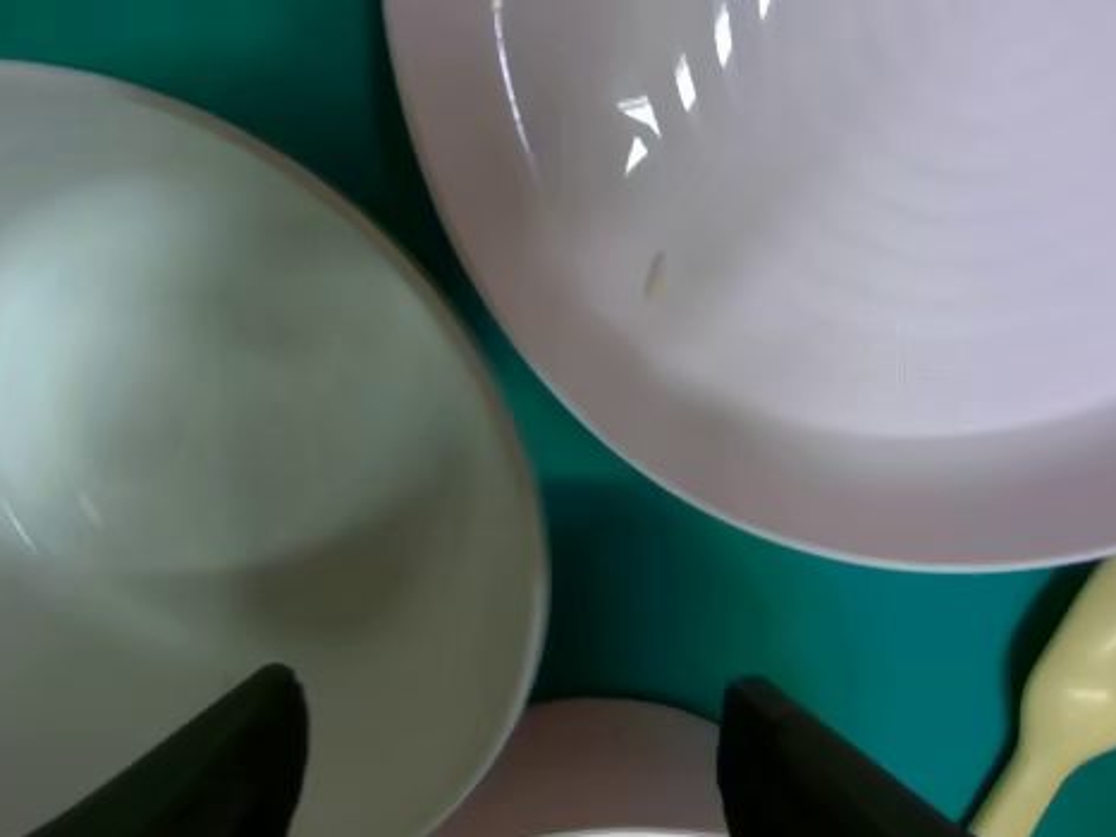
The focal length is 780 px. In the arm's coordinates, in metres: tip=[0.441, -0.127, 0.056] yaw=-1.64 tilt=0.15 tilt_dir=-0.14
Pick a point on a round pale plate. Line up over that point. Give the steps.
Round pale plate: at (118, 381)
Going straight down, the gripper lands at: (507, 585)
Error right in the picture ~ -0.070 m
Error up in the picture ~ 0.027 m
Picture right, in the arm's axes = (cos(yaw), sin(yaw)) = (cos(-1.64), sin(-1.64)) = (-0.069, -0.998)
Picture up, in the arm's axes = (-sin(yaw), cos(yaw)) = (0.998, -0.069)
Move = error right * picture right + error up * picture up = -0.070 * (-0.069, -0.998) + 0.027 * (0.998, -0.069) = (0.032, 0.068) m
Target = tip + move = (0.441, -0.127) + (0.032, 0.068) = (0.473, -0.059) m
Distance to move = sqrt(0.032**2 + 0.068**2) = 0.075 m
Lined up to begin with (within 0.02 m)? 0.075 >= 0.02, so no
